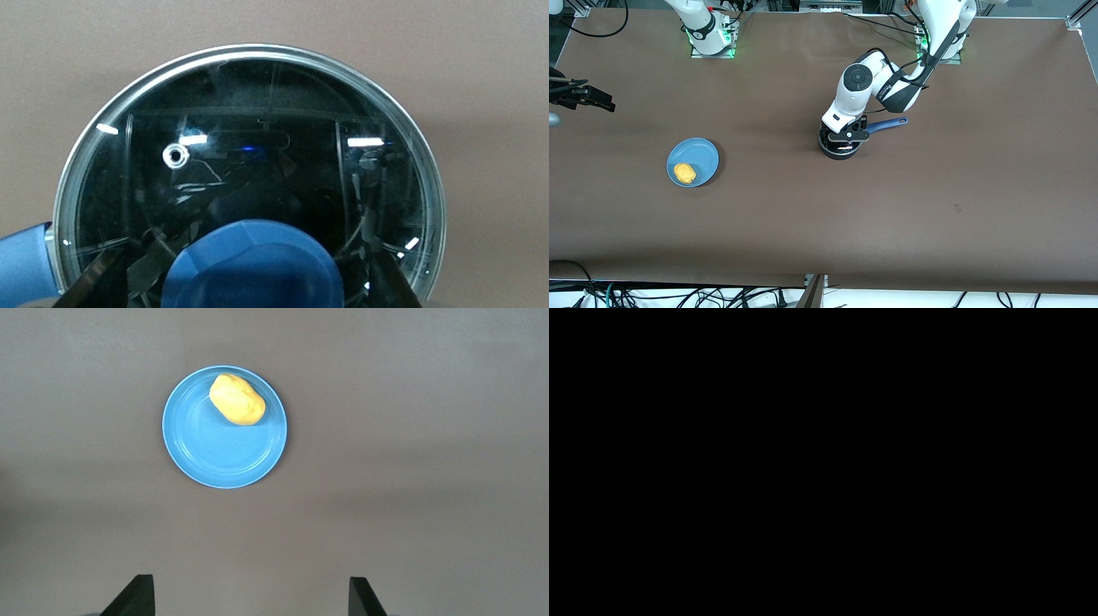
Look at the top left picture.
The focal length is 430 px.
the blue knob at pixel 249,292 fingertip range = 2.5 cm.
